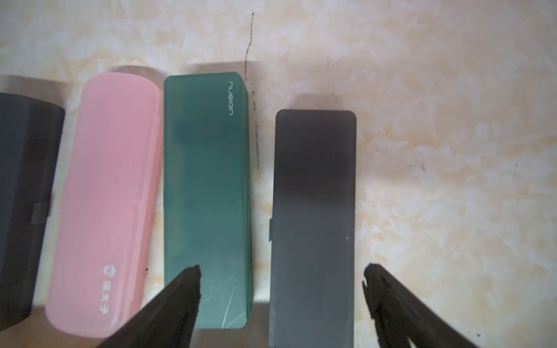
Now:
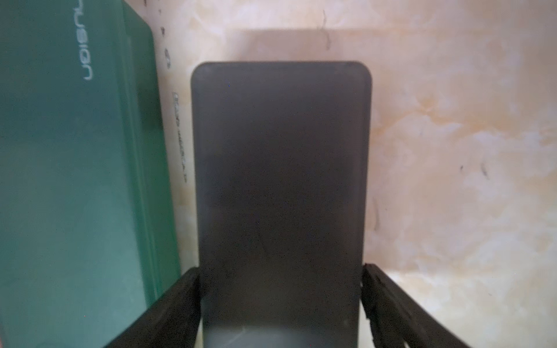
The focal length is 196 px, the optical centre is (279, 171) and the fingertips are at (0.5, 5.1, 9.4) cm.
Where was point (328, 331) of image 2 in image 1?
[338, 242]
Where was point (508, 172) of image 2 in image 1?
[437, 168]
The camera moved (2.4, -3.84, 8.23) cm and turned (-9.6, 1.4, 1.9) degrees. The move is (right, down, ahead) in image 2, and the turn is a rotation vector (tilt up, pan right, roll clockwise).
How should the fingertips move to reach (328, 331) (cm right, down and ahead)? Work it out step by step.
In image 1: (338, 242)
Lens distortion: small
Corrected for the turn = (338, 242) rotated by (9.6, -1.4, -1.9) degrees = (332, 205)
Shift in y = 205 - 331 = -126 px
Pixels from centre = 205 - 171 = 34 px
Depth = (focal length * move down - pixels from centre * move ahead) / shift = (196 * (-3.84) - 34 * 8.23) / (-126) = (-752.64 - 279.82) / (-126) = -1032.46 / (-126) = 8.2 cm
Right of the camera ~ 2.1 cm
Down from the camera ~ 6.2 cm
Offset = (right, down, depth) - fingertips = (2.1, 6.2, 8.2) - (0.5, 5.1, 9.4) = (1.6, 1.1, -1.2) cm
Between the fingers? yes
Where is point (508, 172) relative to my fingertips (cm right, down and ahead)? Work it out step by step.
In image 1: (437, 168)
Lens distortion: small
Corrected for the turn = (437, 168) rotated by (9.6, -1.4, -1.9) degrees = (431, 130)
Shift in x = 431 - 508 = -77 px
Pixels from centre = 431 - 279 = 152 px
Depth = (focal length * move right - pixels from centre * move ahead) / shift = (196 * 2.4 - 152 * 8.23) / (-77) = (470.4 - 1250.96) / (-77) = -780.56 / (-77) = 10.1 cm
Right of the camera = (x - centre x) * depth / focal length = (508 - 279) * 10.1 / 196 = 11.8 cm
Down from the camera = (y - centre y) * depth / focal length = (172 - 171) * 10.1 / 196 = 0.1 cm
Offset = (right, down, depth) - fingertips = (11.8, 0.1, 10.1) - (0.5, 5.1, 9.4) = (11.3, -5.0, 0.7) cm
Between the fingers? no
